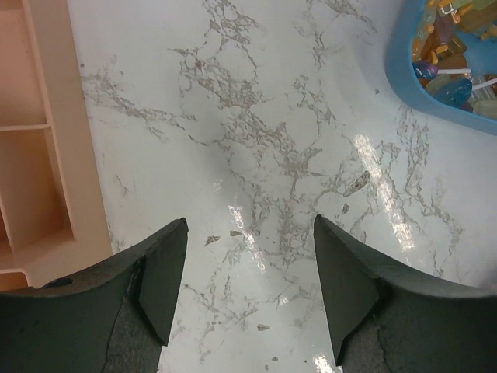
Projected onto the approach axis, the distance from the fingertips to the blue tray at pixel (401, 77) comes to 10.3 cm.
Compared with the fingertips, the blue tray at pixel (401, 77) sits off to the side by 10.0 cm to the right.
